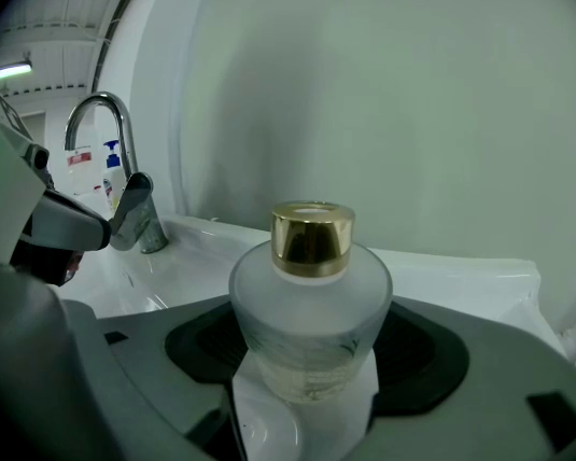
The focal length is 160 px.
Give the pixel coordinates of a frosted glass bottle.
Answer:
[309,302]

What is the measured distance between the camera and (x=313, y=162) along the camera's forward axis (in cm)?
26.0

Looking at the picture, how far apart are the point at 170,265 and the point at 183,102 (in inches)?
18.67

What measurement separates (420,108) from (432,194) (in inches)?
5.32

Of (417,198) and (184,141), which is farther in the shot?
(184,141)

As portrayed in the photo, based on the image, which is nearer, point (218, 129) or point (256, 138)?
point (256, 138)

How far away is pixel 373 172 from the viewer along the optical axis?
0.22 metres

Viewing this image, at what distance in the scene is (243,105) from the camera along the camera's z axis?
0.28 m

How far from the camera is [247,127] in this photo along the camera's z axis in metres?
0.29

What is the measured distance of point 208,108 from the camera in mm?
326

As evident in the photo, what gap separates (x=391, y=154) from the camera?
0.654 ft

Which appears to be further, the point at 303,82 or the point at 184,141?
the point at 184,141

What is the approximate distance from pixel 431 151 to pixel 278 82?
0.29 meters

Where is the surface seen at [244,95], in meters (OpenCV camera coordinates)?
(-0.098, -0.276, 0.272)

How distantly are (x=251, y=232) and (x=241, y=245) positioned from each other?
1.9cm

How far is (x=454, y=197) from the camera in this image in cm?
17.2

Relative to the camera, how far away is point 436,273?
107 millimetres

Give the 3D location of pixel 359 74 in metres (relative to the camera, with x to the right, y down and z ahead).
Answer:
(0.104, -0.244, 0.173)
